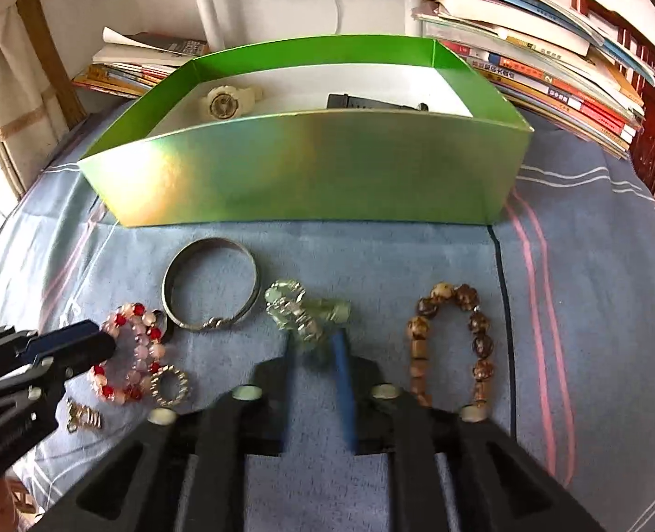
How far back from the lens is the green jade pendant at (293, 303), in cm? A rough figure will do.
The green jade pendant at (293, 303) is at a depth of 13 cm.

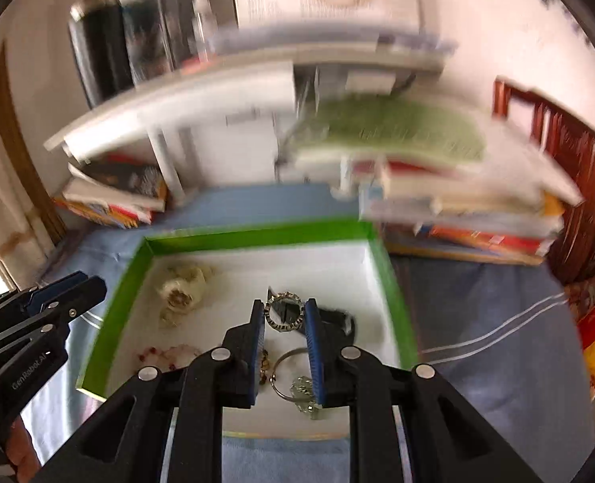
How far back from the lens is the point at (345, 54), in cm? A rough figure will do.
The point at (345, 54) is at a depth of 13 cm.

